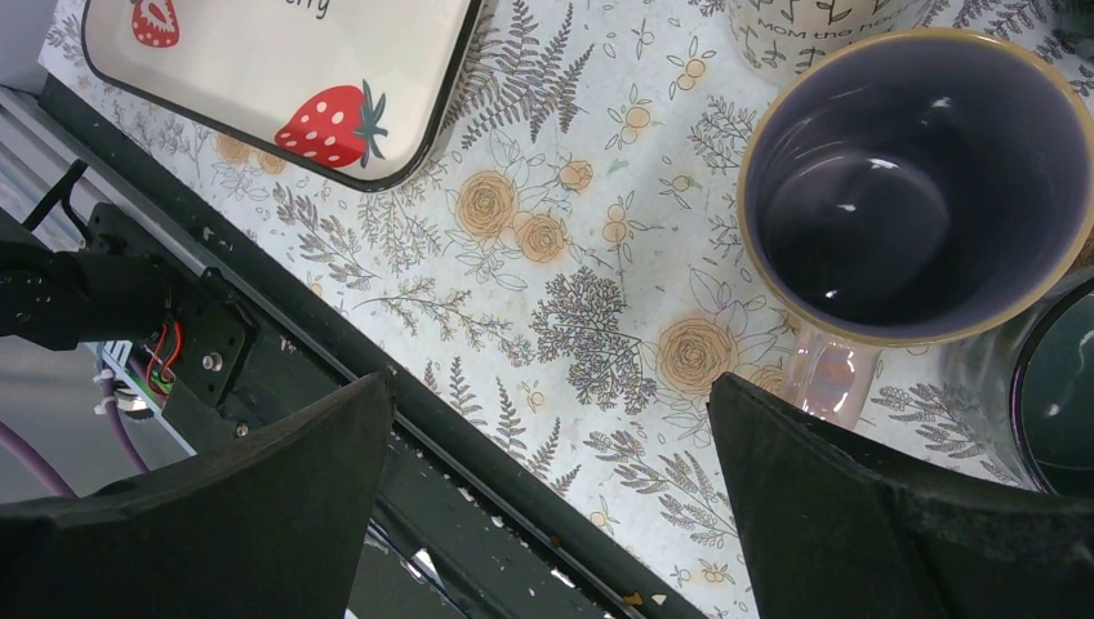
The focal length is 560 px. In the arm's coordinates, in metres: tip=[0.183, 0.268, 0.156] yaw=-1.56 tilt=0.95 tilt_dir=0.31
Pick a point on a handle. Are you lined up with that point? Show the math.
Handle: pixel (834, 364)
Going straight down, the gripper lands at: (664, 354)
Error right in the image ≈ 0.079 m
Error up in the image ≈ -0.004 m
Image right, in the arm's axes = (cos(yaw), sin(yaw)) = (cos(-1.56), sin(-1.56)) = (0.011, -1.000)
Image up, in the arm's axes = (-sin(yaw), cos(yaw)) = (1.000, 0.011)
Move = error right × image right + error up × image up = 0.079 × (0.011, -1.000) + (-0.004) × (1.000, 0.011) = (-0.003, -0.079) m
New position = tip + move = (0.183, 0.268) + (-0.003, -0.079) = (0.180, 0.189) m
Distance to move = √((-0.003)² + (-0.079)²) = 0.079 m
Lined up (within 0.02 m)? 0.079 ≥ 0.02, so no
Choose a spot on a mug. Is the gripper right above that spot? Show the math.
Mug: pixel (917, 205)
Going straight down, the gripper lands at: (664, 354)
Error right in the image ≈ 0.113 m
Error up in the image ≈ 0.067 m
Image right, in the arm's axes = (cos(yaw), sin(yaw)) = (cos(-1.56), sin(-1.56)) = (0.011, -1.000)
Image up, in the arm's axes = (-sin(yaw), cos(yaw)) = (1.000, 0.011)
Move = error right × image right + error up × image up = 0.113 × (0.011, -1.000) + 0.067 × (1.000, 0.011) = (0.068, -0.112) m
New position = tip + move = (0.183, 0.268) + (0.068, -0.112) = (0.251, 0.156) m
Distance to move = √(0.068² + (-0.112)²) = 0.131 m
Lined up (within 0.02 m)? 0.131 ≥ 0.02, so no
